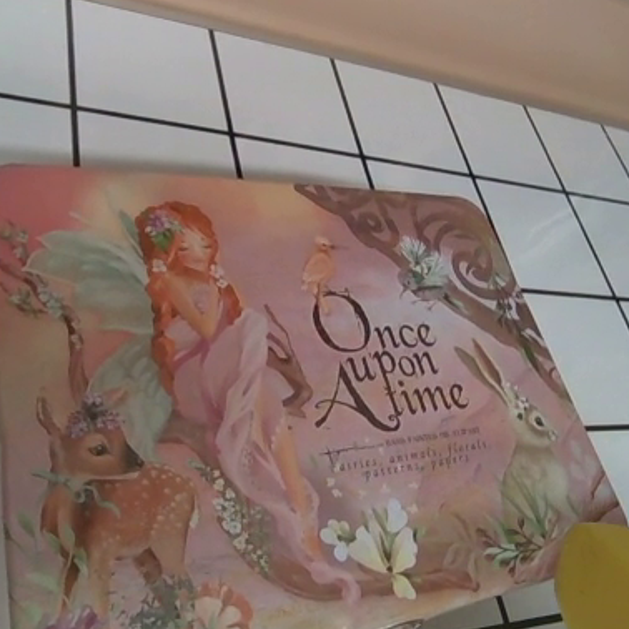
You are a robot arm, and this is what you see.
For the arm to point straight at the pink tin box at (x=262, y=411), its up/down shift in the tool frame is 5.9 cm down.
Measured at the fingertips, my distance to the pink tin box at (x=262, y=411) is 13.5 cm.
